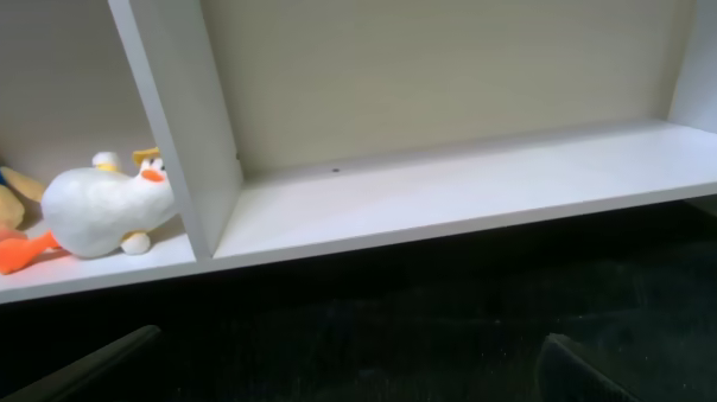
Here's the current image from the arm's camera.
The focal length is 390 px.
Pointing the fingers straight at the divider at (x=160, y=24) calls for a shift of 0.136 m left and 0.065 m up.
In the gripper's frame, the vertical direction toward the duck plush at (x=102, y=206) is down.
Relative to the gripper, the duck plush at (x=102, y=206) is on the left.
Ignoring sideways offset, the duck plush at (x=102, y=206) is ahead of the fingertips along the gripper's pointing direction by 0.189 m.
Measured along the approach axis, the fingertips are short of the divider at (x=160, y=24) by 0.219 m.
